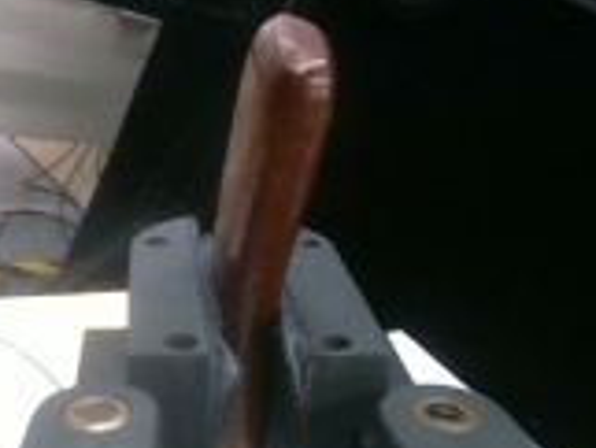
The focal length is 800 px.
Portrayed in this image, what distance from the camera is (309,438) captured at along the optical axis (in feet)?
0.262

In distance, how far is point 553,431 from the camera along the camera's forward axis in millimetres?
1426

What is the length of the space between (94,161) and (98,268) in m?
0.594

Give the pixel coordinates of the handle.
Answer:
(275, 164)

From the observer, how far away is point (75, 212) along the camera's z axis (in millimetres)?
2123

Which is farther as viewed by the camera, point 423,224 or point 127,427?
point 423,224

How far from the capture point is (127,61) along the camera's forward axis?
1.961m

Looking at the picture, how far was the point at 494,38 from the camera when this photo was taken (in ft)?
4.941

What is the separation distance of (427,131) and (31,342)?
3.912ft

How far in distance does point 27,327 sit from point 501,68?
1190 millimetres

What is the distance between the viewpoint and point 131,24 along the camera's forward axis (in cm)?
189.9

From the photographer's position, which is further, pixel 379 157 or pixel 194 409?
pixel 379 157

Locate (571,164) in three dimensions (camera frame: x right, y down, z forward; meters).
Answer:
(0.437, -0.096, 1.422)

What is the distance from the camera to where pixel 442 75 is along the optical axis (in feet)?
5.112

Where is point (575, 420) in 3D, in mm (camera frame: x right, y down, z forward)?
(440, 321, 1405)

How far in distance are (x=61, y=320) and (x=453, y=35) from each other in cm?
120.0

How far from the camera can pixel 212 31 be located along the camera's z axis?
147.2cm
